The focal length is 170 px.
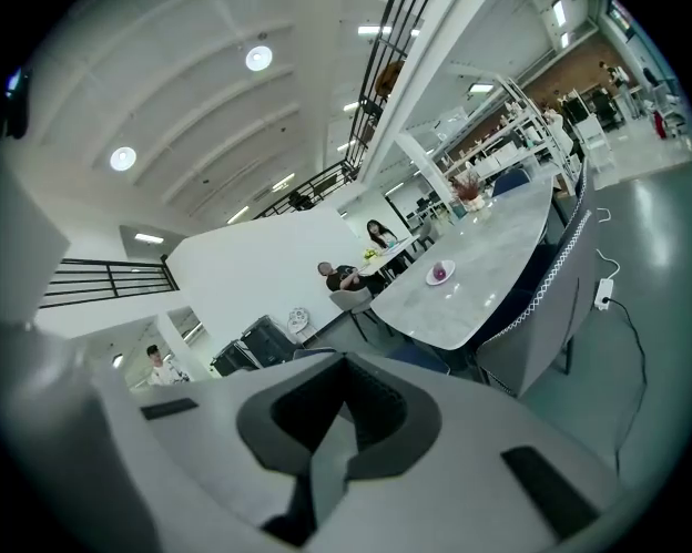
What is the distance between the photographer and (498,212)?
2.235 ft

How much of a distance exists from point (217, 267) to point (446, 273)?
4.134 meters

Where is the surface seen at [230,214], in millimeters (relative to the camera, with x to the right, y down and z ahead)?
(-5456, -2914, 6734)

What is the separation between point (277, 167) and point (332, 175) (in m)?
3.094

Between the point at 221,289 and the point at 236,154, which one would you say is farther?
the point at 236,154

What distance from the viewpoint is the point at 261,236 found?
10.967ft

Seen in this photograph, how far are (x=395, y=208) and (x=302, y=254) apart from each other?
490.5 cm

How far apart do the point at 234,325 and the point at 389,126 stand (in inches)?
206.85

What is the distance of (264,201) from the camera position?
7.025 meters

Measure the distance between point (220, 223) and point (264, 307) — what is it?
6.304 metres

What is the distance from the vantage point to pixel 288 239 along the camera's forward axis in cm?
340.9

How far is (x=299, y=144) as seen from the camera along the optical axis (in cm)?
583.9

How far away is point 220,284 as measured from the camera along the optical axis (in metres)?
3.182

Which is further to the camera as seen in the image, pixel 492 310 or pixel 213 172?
pixel 213 172

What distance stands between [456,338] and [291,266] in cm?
339.8

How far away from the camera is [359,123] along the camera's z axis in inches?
135.33

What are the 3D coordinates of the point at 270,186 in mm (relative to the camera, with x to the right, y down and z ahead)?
(-3545, -4182, 6894)

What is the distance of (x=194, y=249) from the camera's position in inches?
122.78

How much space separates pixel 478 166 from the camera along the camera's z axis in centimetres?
199.5

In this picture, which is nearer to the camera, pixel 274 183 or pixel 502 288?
pixel 502 288

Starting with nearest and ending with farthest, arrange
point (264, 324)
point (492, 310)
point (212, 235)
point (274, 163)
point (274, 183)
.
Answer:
point (492, 310)
point (264, 324)
point (212, 235)
point (274, 163)
point (274, 183)

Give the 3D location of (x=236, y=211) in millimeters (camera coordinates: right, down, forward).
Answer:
(-5106, -3049, 6758)

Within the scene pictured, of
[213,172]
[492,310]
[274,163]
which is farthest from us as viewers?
[274,163]
